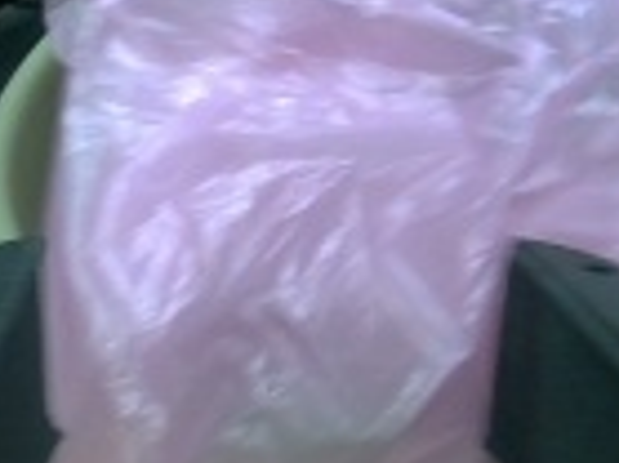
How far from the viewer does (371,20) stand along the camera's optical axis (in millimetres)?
166

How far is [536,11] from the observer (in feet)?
0.569

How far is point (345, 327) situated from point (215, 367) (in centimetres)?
1.6

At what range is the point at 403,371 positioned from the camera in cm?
10.8

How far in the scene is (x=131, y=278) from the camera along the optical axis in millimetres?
118

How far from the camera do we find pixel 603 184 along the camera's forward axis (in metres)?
0.148

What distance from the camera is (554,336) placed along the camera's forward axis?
0.312ft

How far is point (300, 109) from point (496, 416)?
0.059 metres

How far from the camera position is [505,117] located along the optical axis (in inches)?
5.89

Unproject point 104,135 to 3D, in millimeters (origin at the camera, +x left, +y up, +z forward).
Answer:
(31, 14, 142)

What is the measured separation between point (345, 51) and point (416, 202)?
0.154ft

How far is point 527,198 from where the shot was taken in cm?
13.7

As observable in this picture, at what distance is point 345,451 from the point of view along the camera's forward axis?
4.17 inches

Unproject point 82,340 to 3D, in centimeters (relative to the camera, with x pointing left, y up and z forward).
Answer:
(2.8, -1.3, 11.6)

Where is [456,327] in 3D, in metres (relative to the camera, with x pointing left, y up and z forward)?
(-0.016, -0.011, 0.111)
